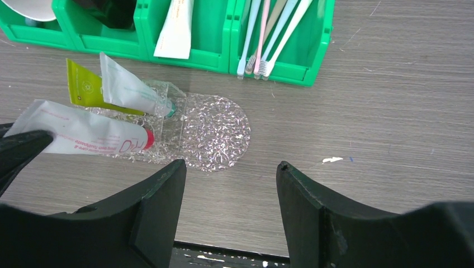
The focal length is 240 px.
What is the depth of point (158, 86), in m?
0.308
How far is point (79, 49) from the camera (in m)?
0.370
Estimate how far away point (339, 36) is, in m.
0.367
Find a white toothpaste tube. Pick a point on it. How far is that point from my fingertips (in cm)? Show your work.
Where the fingertips would meet: pixel (229, 166), depth ≈ 14.9 cm
White toothpaste tube: pixel (89, 133), depth ≈ 19.6 cm
Ahead = object depth - fingertip depth = 19.6 - 14.9 = 4.7 cm
Right of the fingertips ≈ -11.5 cm
Down from the fingertips ≈ -2.1 cm
Distance = √(ahead² + right² + down²) = √(4.7² + (-11.5)² + (-2.1)²) = 12.6 cm
